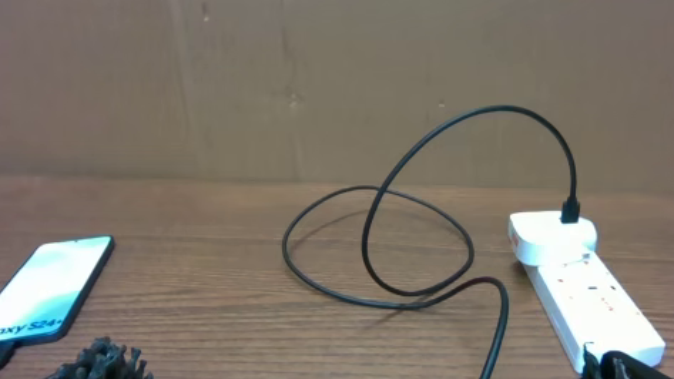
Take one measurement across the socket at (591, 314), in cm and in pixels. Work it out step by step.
Physical size ≈ 6.5 cm
Endpoints: (555, 332), (627, 297)
Apparent size = √((627 - 555)² + (332 - 297)²) = 80 px
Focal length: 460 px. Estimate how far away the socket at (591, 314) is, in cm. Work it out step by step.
Depth = focal length · physical size / apparent size = 460 · 6.5 / 80 = 37.4 cm
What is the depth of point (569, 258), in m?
0.40
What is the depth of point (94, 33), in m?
0.60
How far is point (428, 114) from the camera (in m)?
0.59
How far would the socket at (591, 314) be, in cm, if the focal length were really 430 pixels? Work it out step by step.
Depth = focal length · physical size / apparent size = 430 · 6.5 / 80 = 34.9 cm
